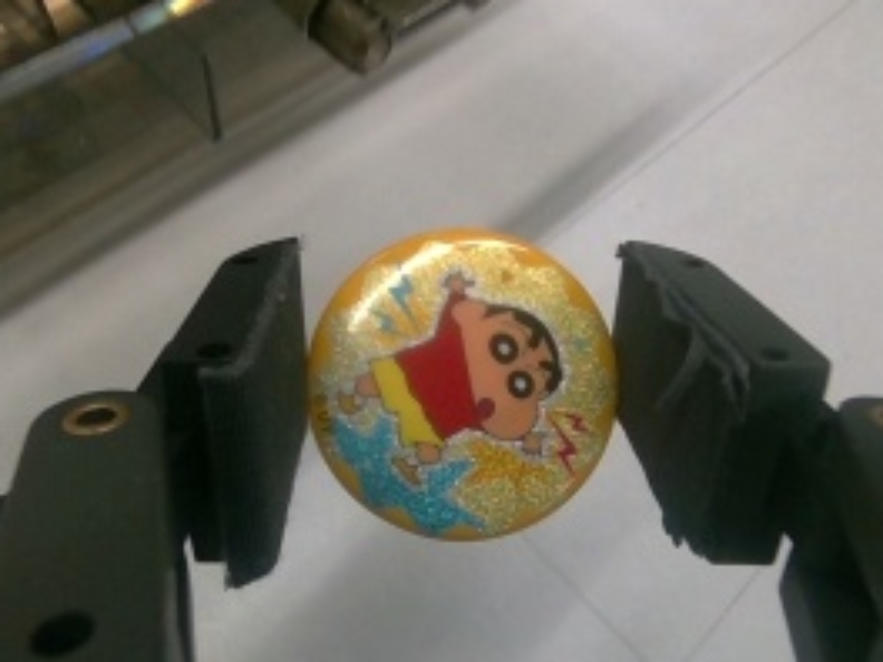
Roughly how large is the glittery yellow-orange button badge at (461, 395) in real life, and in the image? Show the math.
Physical span ~ 4.0 cm
Edges: (461, 229), (461, 539)
Span in the image = 539 - 229 = 310 px
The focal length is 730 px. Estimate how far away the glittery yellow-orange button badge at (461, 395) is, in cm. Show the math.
Distance = focal length * physical span / span in the image = 730 * 4.0 / 310 = 9.4 cm
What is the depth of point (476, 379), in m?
0.09
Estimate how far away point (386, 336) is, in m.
0.09
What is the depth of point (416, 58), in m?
0.22
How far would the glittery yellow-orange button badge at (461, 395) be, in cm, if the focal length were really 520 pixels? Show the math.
Distance = focal length * physical span / span in the image = 520 * 4.0 / 310 = 6.7 cm
